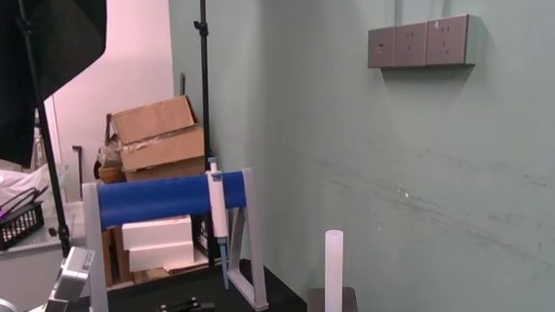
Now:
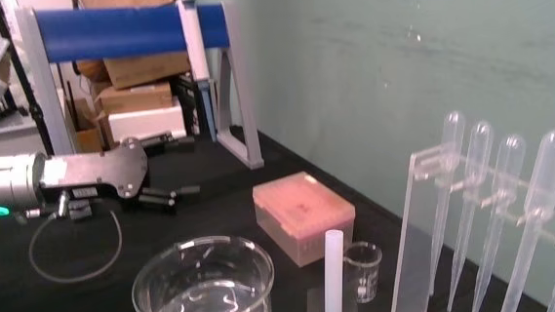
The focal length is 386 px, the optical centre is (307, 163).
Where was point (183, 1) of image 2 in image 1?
[212, 174]
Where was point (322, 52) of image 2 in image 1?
[324, 190]
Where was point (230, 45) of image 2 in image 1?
[246, 204]
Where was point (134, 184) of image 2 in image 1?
out of view
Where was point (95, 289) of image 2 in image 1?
out of view
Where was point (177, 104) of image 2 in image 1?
[187, 216]
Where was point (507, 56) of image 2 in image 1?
[479, 223]
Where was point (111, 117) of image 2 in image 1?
[124, 227]
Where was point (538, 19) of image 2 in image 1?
[501, 199]
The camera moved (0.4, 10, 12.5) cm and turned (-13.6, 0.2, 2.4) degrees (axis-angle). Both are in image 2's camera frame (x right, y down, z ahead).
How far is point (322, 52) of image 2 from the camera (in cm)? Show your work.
Same point in image 1: (324, 190)
Lens distortion: small
Without the rotation = (324, 190) rotated by (13.6, -0.2, -2.4) degrees = (322, 97)
Shift in y = 97 − 52 = 45 px
Pixels from centre = 97 − 163 = -66 px
Depth = (focal length × move down − pixels from centre × move ahead) ÷ shift = (386 × 10 − (-66) × 12.5) ÷ 45 = (3860 − (-825)) ÷ 45 = 4685 ÷ 45 = 104.1 cm
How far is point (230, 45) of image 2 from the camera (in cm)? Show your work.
Same point in image 1: (246, 204)
Lens distortion: small
Without the rotation = (246, 204) rotated by (13.6, -0.2, -2.4) degrees = (244, 115)
Shift in y = 115 − 45 = 70 px
Pixels from centre = 115 − 163 = -48 px
Depth = (focal length × move down − pixels from centre × move ahead) ÷ shift = (386 × 10 − (-48) × 12.5) ÷ 70 = (3860 − (-600)) ÷ 70 = 4460 ÷ 70 = 63.7 cm
